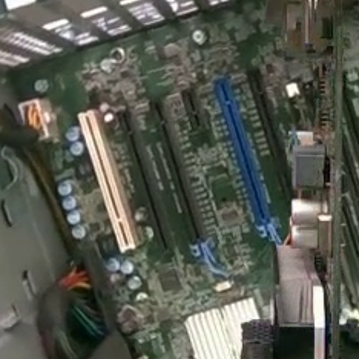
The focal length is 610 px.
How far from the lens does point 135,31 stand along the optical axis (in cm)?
36.9

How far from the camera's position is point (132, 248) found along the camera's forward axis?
36.7 cm

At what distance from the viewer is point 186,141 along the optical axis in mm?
372

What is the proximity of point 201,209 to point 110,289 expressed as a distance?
73mm

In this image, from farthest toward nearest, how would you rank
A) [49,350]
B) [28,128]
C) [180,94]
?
[180,94]
[28,128]
[49,350]

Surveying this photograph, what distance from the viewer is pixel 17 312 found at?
1.019 feet

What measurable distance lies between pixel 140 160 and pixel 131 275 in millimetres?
72

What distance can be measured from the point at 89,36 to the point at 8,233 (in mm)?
118

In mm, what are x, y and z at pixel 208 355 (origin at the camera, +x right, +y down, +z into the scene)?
(18, 107, 374)

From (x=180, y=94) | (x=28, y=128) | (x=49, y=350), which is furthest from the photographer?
(x=180, y=94)

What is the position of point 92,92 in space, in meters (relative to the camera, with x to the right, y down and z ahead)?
(-0.051, -0.053, 0.379)

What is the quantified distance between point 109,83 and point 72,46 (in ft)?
0.099

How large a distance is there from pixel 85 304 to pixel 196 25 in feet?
0.578

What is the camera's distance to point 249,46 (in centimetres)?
36.4

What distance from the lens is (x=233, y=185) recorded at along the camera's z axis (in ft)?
1.215

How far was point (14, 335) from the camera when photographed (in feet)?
0.986

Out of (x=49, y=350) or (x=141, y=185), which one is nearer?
(x=49, y=350)

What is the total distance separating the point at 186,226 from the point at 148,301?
0.052 m

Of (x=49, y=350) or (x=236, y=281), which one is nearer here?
(x=49, y=350)

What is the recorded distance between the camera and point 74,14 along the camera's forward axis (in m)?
0.303

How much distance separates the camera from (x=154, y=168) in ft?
1.235

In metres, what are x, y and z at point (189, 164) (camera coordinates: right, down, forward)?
(0.007, -0.009, 0.374)

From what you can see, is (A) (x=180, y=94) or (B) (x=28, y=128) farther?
(A) (x=180, y=94)
